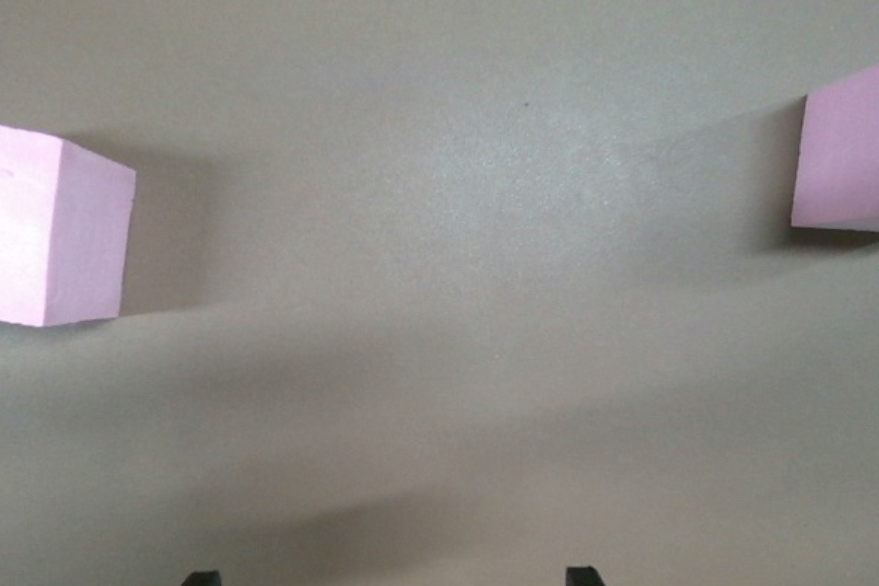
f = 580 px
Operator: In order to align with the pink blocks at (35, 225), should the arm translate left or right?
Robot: left
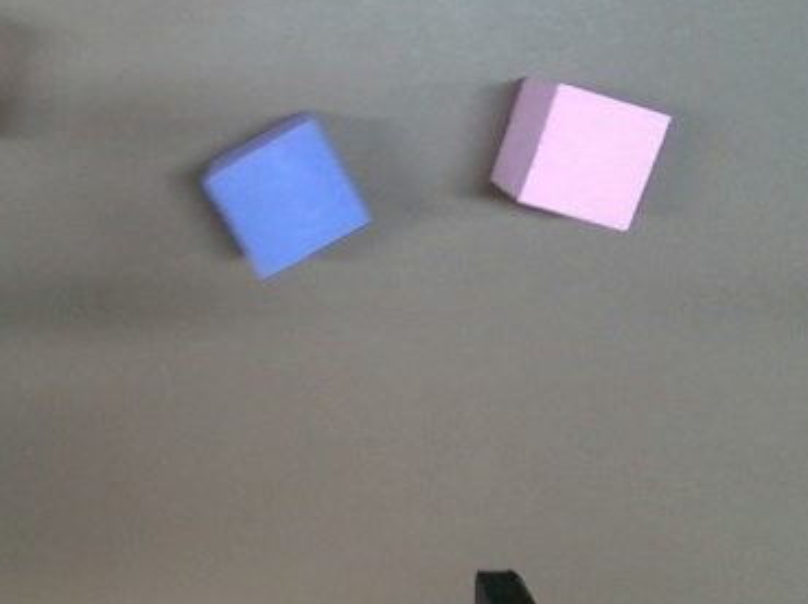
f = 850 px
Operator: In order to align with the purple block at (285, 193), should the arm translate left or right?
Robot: right
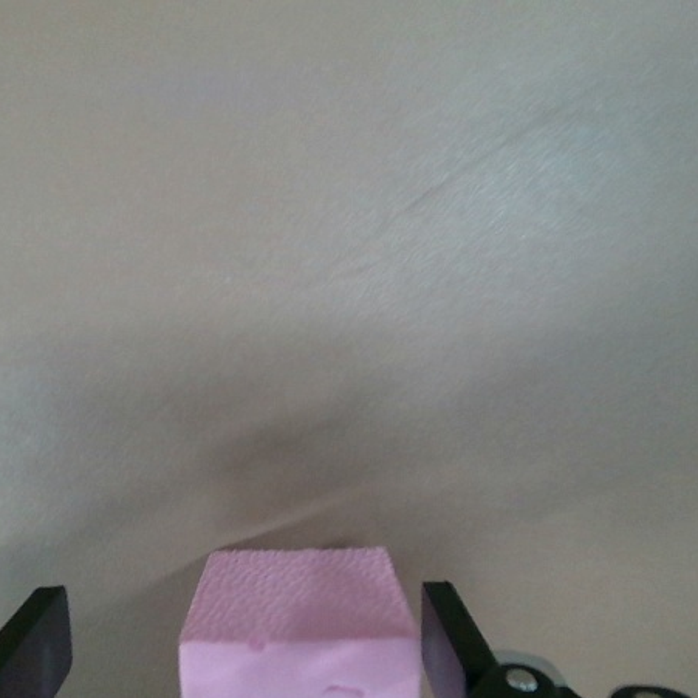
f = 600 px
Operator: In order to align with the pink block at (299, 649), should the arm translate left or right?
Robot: right
